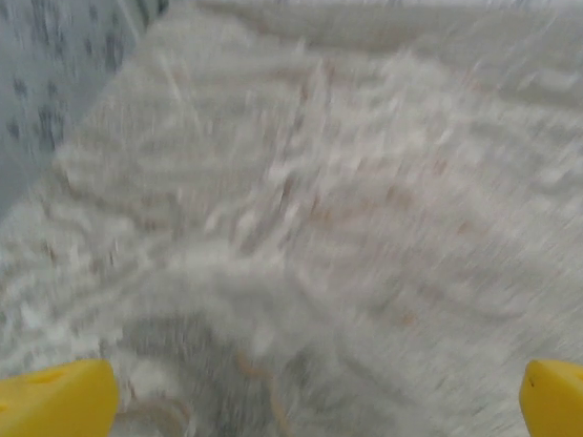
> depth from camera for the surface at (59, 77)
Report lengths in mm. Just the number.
364
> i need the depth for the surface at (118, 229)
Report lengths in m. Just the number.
0.243
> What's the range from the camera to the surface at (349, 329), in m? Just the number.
0.188
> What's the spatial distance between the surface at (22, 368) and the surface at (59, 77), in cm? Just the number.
26.4
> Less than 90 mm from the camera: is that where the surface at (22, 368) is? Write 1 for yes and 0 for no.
0
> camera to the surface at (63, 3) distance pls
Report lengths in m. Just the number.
0.361
